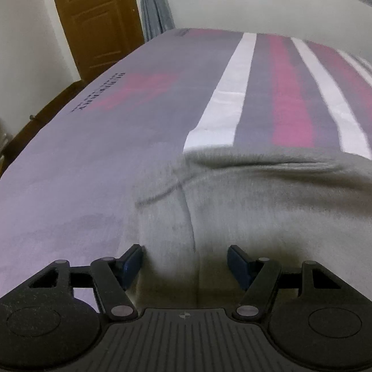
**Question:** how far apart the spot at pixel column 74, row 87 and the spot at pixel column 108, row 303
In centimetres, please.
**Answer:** 256.9

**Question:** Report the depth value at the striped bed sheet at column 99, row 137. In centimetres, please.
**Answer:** 29.7

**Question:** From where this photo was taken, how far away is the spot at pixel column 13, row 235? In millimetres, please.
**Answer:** 204

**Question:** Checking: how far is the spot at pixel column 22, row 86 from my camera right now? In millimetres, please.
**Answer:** 1399

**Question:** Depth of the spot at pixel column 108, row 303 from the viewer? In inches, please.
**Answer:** 2.4

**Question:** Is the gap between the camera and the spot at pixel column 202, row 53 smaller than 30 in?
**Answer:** yes

